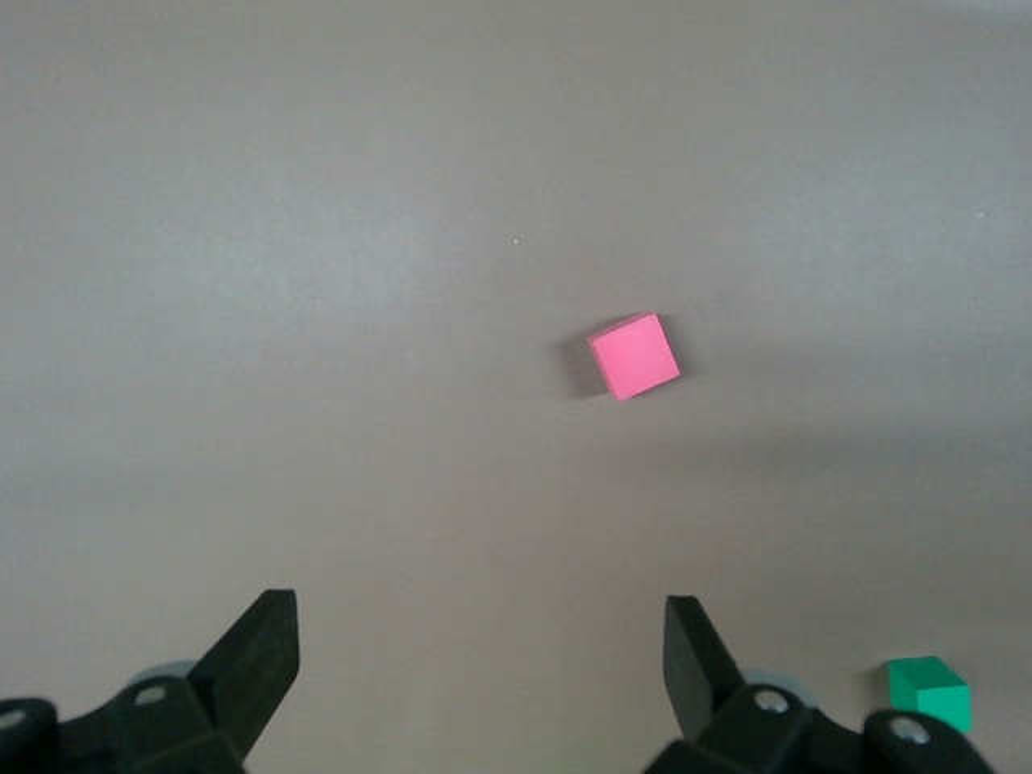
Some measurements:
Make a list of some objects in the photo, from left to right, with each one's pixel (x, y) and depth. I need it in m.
1. pink cube: [634, 357], 0.548 m
2. green cube: [927, 686], 0.603 m

